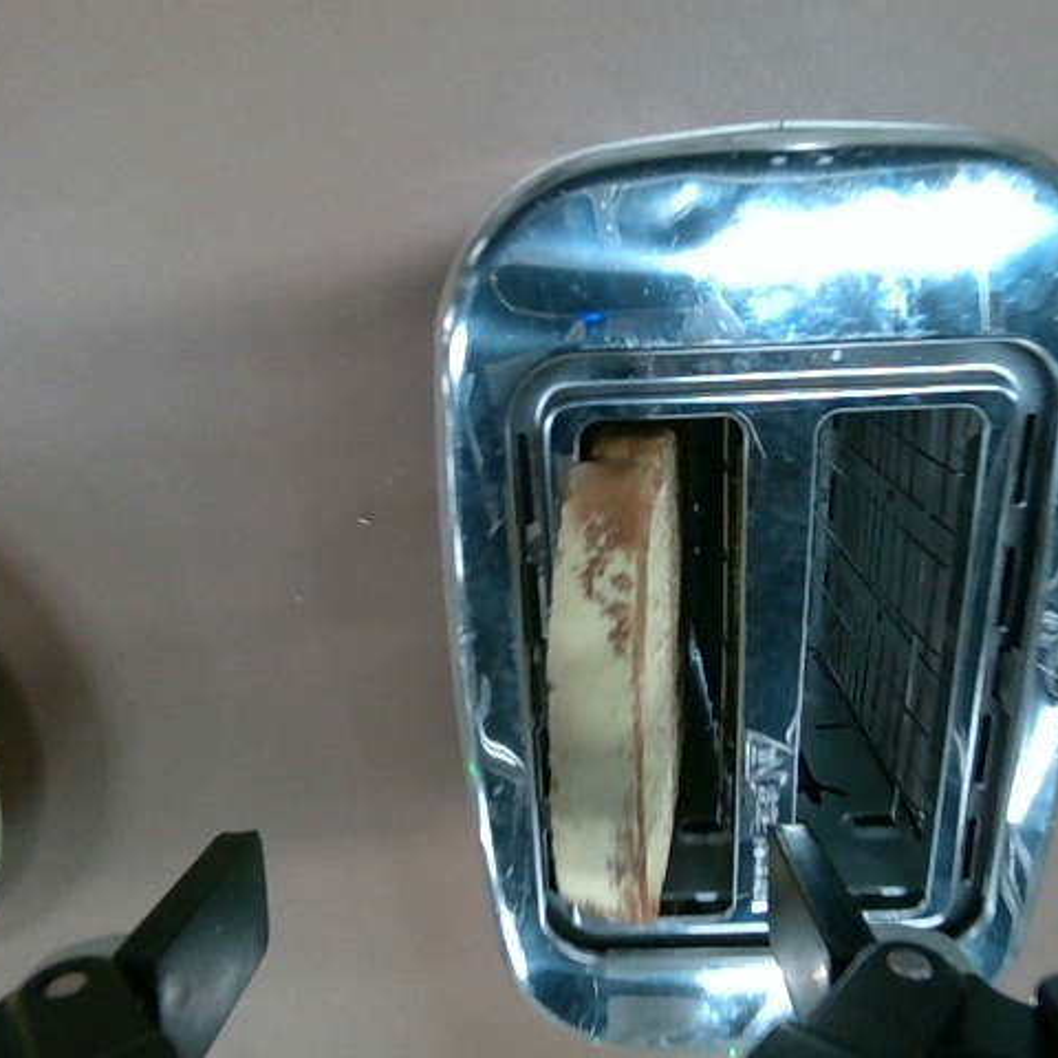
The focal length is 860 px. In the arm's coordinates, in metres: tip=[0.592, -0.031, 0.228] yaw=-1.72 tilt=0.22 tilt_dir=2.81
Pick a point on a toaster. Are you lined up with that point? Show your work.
Toaster: pixel (779, 245)
Spot straight below the gripper: (535, 714)
Gap right in the picture: about 0.052 m
Gap up in the picture: about 0.108 m
Picture right, in the arm's axes = (cos(yaw), sin(yaw)) = (cos(-1.72), sin(-1.72)) = (-0.149, -0.989)
Picture up, in the arm's axes = (-sin(yaw), cos(yaw)) = (0.989, -0.149)
Move = gap right * picture right + gap up * picture up = 0.052 * (-0.149, -0.989) + 0.108 * (0.989, -0.149) = (0.099, -0.068) m
New position = tip + move = (0.592, -0.031) + (0.099, -0.068) = (0.691, -0.099) m
Length of the move = sqrt(0.099^2 + (-0.068)^2) = 0.120 m
Lined up (within 0.02 m)? 0.120 >= 0.02, so no
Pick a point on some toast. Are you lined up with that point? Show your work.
Toast: pixel (613, 673)
Spot straight below the gripper: (535, 714)
Gap right in the picture: about 0.019 m
Gap up in the picture: about 0.029 m
Picture right, in the arm's axes = (cos(yaw), sin(yaw)) = (cos(-1.72), sin(-1.72)) = (-0.149, -0.989)
Picture up, in the arm's axes = (-sin(yaw), cos(yaw)) = (0.989, -0.149)
Move = gap right * picture right + gap up * picture up = 0.019 * (-0.149, -0.989) + 0.029 * (0.989, -0.149) = (0.026, -0.023) m
New position = tip + move = (0.592, -0.031) + (0.026, -0.023) = (0.618, -0.054) m
Length of the move = sqrt(0.026^2 + (-0.023)^2) = 0.035 m
Lined up (within 0.02 m)? 0.035 >= 0.02, so no
